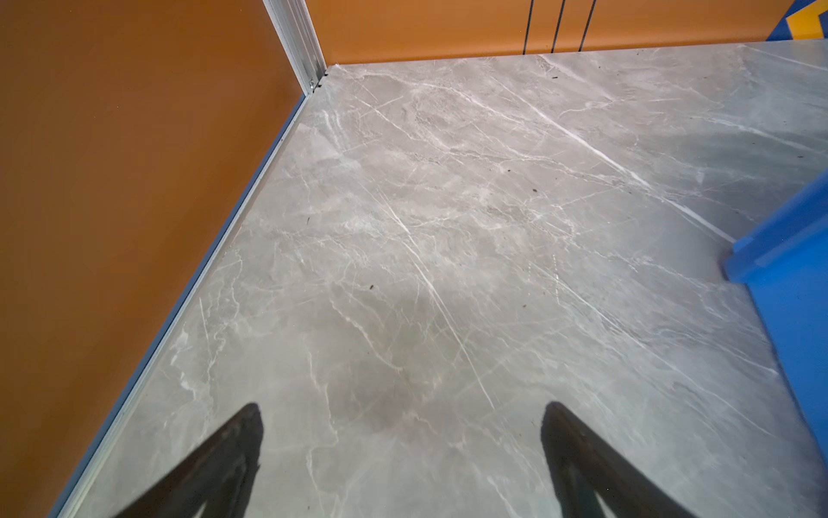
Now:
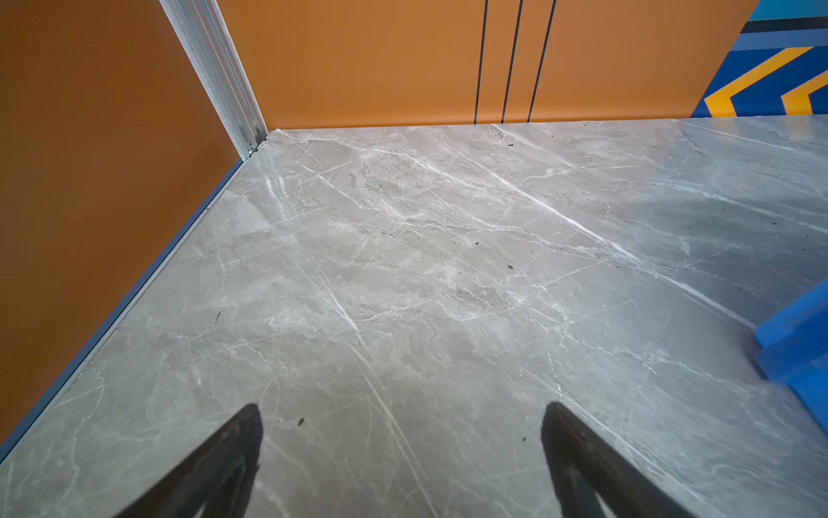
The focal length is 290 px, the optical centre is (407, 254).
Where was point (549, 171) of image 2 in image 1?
[587, 104]
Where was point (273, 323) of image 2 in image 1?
[348, 226]
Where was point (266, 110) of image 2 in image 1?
[324, 44]
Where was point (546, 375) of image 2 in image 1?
[549, 268]
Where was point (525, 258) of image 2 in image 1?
[549, 184]
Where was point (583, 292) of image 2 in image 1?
[593, 211]
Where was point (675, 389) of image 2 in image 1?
[649, 282]
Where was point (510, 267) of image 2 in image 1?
[534, 190]
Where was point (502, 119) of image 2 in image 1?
[552, 49]
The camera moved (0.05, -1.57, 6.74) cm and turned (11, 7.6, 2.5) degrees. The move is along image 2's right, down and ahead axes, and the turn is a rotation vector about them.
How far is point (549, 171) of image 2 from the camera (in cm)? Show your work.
In image 1: (587, 104)
Lens distortion: small, but non-square pixels can throw off triangulation
Depth ≈ 30.4 cm
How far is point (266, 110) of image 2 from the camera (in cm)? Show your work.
In image 1: (324, 44)
Lens distortion: small, but non-square pixels can throw off triangulation
Depth ≈ 43.9 cm
